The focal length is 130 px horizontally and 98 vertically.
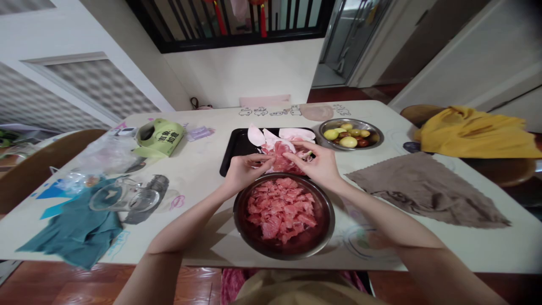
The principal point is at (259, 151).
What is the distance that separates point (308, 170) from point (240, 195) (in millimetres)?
185

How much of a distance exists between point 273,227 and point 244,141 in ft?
1.25

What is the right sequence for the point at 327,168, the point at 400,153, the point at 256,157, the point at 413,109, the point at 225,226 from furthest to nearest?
1. the point at 413,109
2. the point at 400,153
3. the point at 225,226
4. the point at 256,157
5. the point at 327,168

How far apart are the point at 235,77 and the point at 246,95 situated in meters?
0.18

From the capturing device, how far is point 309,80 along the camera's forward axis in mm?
1004

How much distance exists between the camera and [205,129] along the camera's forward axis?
595mm

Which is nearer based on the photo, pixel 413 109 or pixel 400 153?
pixel 400 153

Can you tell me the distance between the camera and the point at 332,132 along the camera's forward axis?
46.7cm

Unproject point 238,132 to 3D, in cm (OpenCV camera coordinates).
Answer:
(-8.6, -10.1, 53.8)

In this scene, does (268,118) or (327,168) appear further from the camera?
(268,118)

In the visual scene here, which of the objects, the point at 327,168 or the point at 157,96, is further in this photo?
the point at 157,96

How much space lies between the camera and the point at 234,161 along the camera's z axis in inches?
10.37

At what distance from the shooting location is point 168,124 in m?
0.56

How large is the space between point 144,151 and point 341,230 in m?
0.68

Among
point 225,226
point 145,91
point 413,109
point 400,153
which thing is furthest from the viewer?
point 145,91

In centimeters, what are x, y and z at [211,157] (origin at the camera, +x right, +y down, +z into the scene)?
(-18.4, 3.0, 51.3)

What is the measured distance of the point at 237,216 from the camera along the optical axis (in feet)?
0.97

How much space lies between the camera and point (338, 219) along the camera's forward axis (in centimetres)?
33.5

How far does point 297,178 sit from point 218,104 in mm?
1180

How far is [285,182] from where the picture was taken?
0.35 meters

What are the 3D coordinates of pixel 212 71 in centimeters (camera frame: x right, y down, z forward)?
(-33.0, -74.8, 93.7)

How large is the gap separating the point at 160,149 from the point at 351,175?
2.189 feet

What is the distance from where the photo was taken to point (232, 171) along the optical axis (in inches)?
10.43
